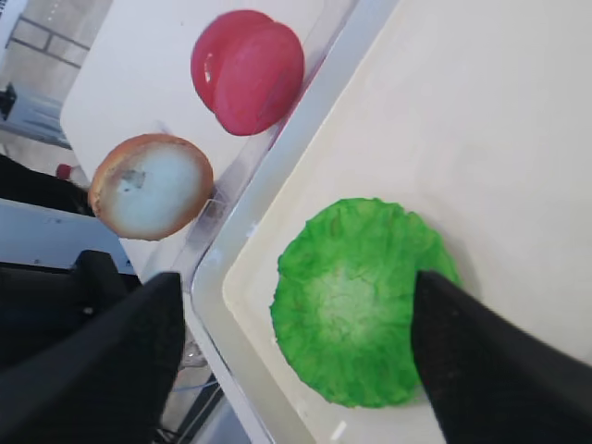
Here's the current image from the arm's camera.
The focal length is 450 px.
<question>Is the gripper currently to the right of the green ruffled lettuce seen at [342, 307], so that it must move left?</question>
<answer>nope</answer>
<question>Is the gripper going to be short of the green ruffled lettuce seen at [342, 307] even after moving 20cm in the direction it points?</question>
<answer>nope</answer>
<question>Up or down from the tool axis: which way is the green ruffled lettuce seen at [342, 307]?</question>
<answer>down</answer>
